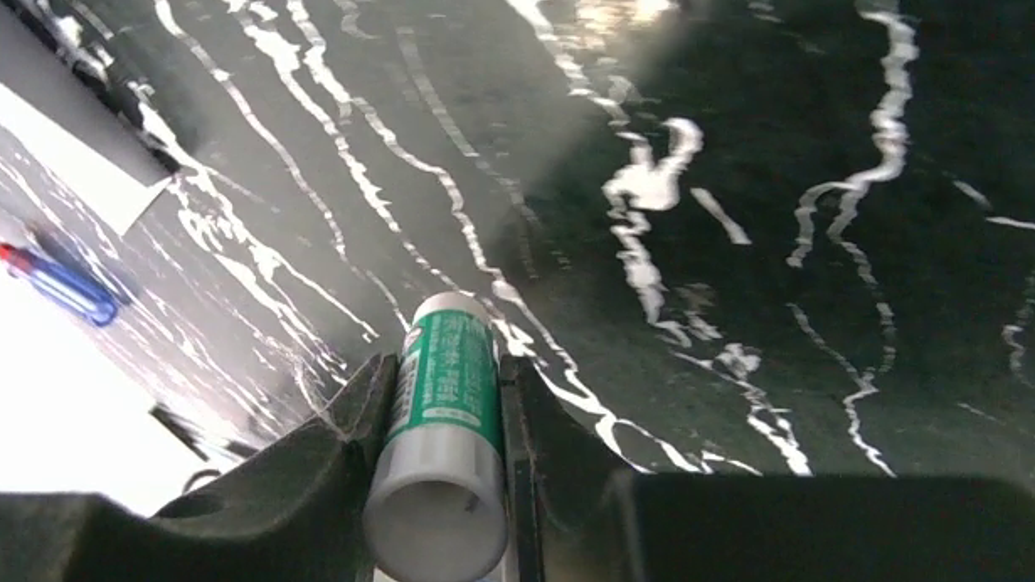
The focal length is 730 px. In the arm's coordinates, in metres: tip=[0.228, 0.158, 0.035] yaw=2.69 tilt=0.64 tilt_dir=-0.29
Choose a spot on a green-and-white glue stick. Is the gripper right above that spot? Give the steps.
Green-and-white glue stick: at (443, 429)
Going straight down, the gripper lands at: (515, 289)
Error right in the image ≈ 0.016 m, after correcting for the viewing angle (in raw pixels, the point is left of the landing spot)
Error up in the image ≈ 0.032 m, after correcting for the viewing angle (in raw pixels, the point is below the landing spot)
Image right, in the arm's axes = (cos(yaw), sin(yaw)) = (cos(2.69), sin(2.69)) = (-0.900, 0.436)
Image up, in the arm's axes = (-sin(yaw), cos(yaw)) = (-0.436, -0.900)
Move = error right × image right + error up × image up = 0.016 × (-0.900, 0.436) + 0.032 × (-0.436, -0.900) = (-0.028, -0.022) m
Target = tip + move = (0.228, 0.158) + (-0.028, -0.022) = (0.200, 0.136) m
Distance to move = √((-0.028)² + (-0.022)²) = 0.036 m
Lined up (within 0.02 m)? 0.036 ≥ 0.02, so no
